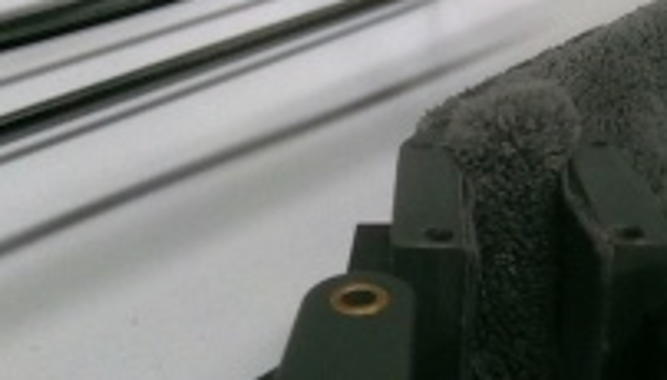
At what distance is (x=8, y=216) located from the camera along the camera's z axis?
0.495 feet

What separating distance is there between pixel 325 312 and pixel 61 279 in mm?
95

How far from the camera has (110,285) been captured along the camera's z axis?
0.482 feet

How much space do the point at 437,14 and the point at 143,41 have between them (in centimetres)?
7.7

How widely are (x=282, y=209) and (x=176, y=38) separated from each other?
0.172 feet

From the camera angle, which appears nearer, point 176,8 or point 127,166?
point 127,166

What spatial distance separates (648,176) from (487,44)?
0.093m

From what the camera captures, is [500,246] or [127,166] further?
[127,166]

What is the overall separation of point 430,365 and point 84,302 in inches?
3.47

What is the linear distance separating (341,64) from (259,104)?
24 mm

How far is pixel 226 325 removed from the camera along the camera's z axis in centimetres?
14.6

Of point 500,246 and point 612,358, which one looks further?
point 500,246

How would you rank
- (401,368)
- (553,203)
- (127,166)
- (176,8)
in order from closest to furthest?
(401,368)
(553,203)
(127,166)
(176,8)

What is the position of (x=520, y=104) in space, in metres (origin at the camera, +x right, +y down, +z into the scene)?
(0.026, -0.012, 0.096)

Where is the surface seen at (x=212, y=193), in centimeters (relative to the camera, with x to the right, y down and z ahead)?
(-2.5, 0.0, 15.9)

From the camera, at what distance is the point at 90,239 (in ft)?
0.494

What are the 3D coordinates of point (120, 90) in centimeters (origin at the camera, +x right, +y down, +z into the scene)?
(-4.8, -2.3, 16.8)

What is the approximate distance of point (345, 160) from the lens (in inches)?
6.60

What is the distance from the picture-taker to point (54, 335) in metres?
0.141

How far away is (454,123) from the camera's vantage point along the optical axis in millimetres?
97

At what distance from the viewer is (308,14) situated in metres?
0.187

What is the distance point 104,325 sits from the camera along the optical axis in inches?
5.63

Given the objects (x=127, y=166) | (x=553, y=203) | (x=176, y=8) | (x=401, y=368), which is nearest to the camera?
(x=401, y=368)
